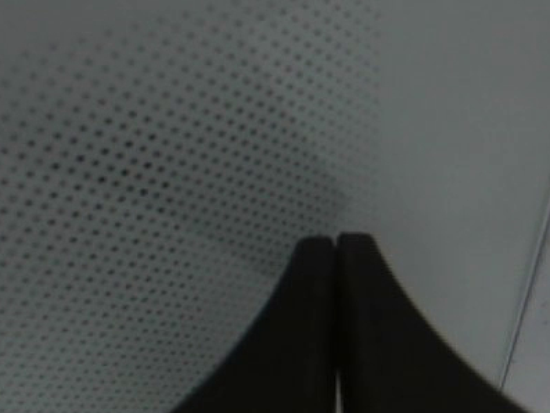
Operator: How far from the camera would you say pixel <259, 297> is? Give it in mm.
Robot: Estimated at 141 mm.
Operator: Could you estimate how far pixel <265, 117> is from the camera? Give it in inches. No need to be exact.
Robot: I'd say 5 in.
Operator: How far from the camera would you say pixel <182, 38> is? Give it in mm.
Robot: Roughly 103 mm.
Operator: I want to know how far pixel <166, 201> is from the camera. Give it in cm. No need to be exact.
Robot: Depth: 12 cm.
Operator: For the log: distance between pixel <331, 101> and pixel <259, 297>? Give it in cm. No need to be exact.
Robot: Approximately 4 cm.
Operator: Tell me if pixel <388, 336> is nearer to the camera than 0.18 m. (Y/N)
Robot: Y.
